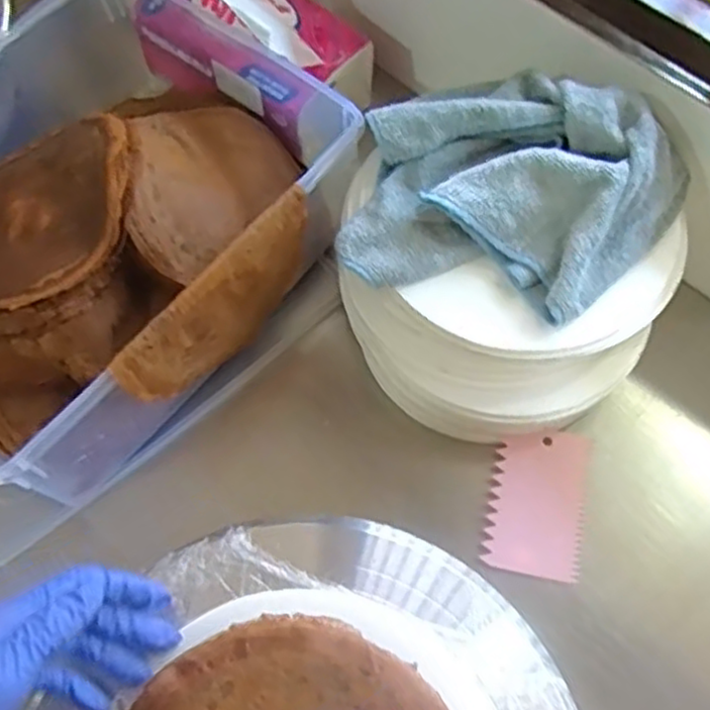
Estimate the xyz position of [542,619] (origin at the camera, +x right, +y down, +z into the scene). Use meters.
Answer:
(0.133, 0.188, 0.513)

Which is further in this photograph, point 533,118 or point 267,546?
point 533,118

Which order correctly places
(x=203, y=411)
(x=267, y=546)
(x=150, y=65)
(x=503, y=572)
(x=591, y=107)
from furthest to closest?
(x=150, y=65) → (x=203, y=411) → (x=503, y=572) → (x=591, y=107) → (x=267, y=546)

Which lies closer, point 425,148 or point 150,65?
point 425,148

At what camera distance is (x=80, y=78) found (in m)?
0.672

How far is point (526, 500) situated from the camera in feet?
1.784

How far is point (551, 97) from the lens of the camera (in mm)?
504

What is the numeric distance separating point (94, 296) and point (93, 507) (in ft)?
0.542

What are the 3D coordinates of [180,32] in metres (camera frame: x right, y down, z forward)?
(-0.147, -0.272, 0.630)

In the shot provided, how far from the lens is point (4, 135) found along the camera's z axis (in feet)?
2.217

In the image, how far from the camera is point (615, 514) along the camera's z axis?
1.766ft

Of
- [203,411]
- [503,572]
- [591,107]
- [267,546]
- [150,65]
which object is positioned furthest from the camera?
[150,65]

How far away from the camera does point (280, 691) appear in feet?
1.146

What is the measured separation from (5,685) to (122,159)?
1.180 feet

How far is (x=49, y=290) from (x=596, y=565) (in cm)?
43.8

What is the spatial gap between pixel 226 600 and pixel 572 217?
1.046 feet

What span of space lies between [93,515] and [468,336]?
0.323m

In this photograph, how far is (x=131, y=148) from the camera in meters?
0.539

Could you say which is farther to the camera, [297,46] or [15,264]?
[297,46]

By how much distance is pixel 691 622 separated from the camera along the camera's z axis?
0.503m

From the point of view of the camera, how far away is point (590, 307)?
479 millimetres

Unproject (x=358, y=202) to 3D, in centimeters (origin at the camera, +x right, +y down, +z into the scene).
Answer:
(0.2, -10.8, 52.2)

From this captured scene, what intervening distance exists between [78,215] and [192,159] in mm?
104
